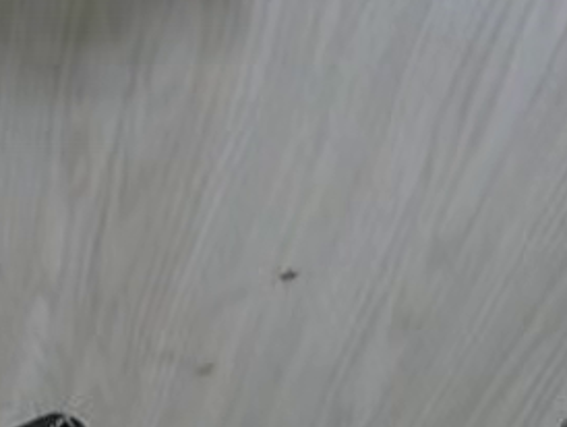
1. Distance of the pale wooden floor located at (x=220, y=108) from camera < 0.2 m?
no
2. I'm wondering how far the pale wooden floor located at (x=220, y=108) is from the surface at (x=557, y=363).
0.220 m
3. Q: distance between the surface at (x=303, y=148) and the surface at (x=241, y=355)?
0.127 m
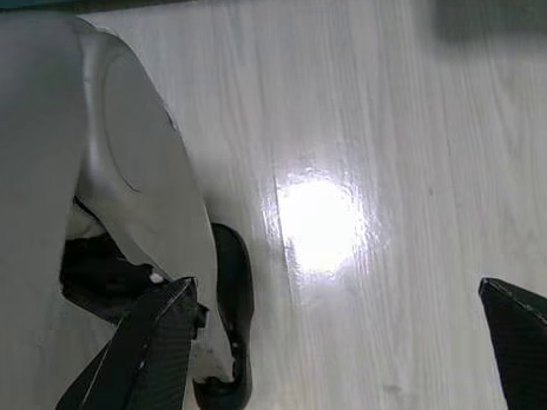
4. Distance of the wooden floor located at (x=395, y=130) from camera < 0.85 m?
yes
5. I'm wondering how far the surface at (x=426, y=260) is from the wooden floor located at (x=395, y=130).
0.148 m
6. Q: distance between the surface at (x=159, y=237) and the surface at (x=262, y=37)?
0.366 m
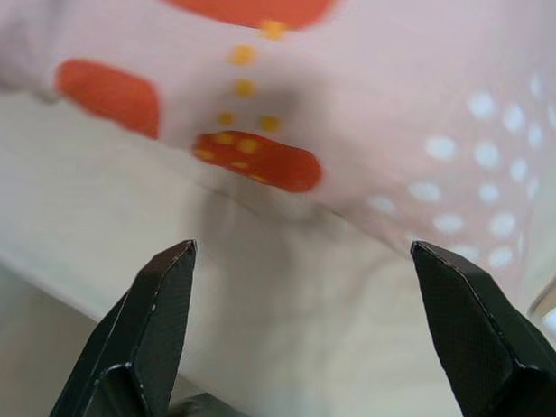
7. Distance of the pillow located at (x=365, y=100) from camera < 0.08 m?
no
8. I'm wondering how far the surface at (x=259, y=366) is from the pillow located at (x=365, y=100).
0.182 m
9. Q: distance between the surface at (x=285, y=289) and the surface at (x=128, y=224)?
0.124 m
